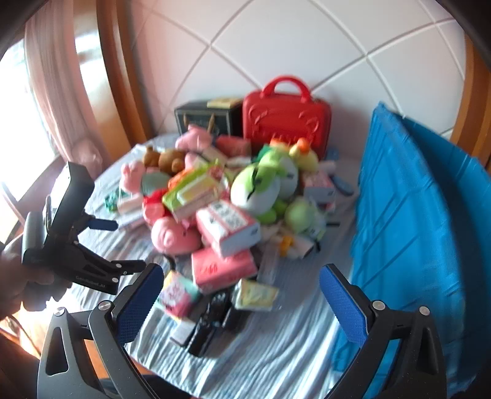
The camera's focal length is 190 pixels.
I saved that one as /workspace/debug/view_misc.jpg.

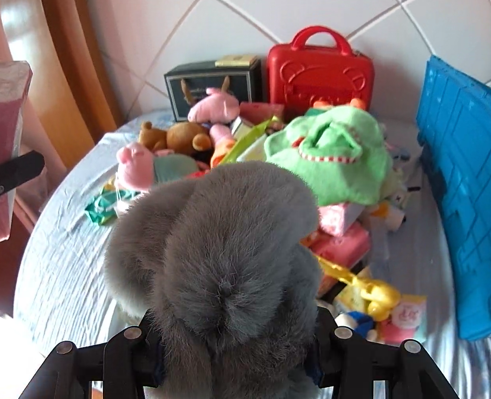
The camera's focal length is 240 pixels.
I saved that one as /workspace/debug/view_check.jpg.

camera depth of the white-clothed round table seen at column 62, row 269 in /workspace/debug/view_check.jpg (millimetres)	402
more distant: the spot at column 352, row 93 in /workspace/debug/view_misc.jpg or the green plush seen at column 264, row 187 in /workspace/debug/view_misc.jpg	spot at column 352, row 93 in /workspace/debug/view_misc.jpg
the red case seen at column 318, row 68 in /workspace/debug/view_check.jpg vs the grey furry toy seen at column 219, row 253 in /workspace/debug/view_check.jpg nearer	grey furry toy
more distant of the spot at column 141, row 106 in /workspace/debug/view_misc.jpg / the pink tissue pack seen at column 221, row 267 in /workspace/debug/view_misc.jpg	spot at column 141, row 106 in /workspace/debug/view_misc.jpg
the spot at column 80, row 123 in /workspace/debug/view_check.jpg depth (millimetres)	765
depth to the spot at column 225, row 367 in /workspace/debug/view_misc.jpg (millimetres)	267
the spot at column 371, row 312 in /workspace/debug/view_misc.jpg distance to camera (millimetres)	60
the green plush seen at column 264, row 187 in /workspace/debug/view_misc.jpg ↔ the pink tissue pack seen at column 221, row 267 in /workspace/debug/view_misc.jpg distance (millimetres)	168
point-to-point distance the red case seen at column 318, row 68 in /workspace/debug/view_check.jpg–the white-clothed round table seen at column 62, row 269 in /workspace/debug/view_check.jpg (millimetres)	775
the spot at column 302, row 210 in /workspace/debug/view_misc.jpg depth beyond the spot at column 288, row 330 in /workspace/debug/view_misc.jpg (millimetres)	84
